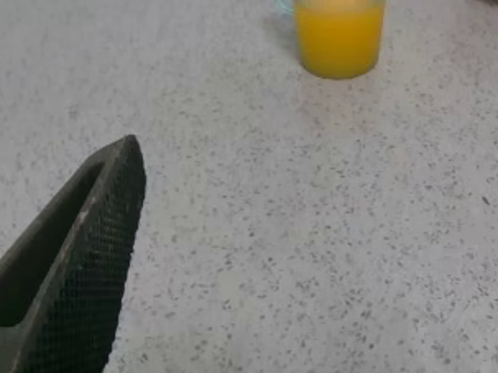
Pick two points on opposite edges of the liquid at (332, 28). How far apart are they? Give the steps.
Physical size ≈ 6.8 cm
Edges: (298, 28), (380, 28)
Size in the image = 380 - 298 = 82 px
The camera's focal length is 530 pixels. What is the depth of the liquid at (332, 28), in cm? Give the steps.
Distance = focal length * physical size / size in the image = 530 * 6.8 / 82 = 44.0 cm
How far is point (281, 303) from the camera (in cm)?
30.6
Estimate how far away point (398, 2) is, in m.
0.56
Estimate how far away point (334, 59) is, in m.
0.45
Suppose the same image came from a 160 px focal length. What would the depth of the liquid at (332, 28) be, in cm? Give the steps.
Distance = focal length * physical size / size in the image = 160 * 6.8 / 82 = 13.3 cm
